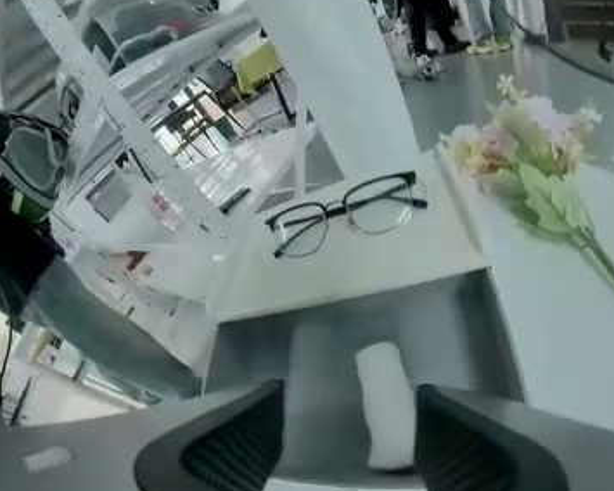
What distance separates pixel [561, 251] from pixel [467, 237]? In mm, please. 112 mm
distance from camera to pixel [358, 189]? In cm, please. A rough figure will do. 26 cm
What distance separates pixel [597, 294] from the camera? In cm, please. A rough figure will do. 13 cm
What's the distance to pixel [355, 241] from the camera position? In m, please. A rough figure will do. 0.23 m
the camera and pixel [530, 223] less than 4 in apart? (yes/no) No
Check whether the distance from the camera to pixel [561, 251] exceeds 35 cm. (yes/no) No
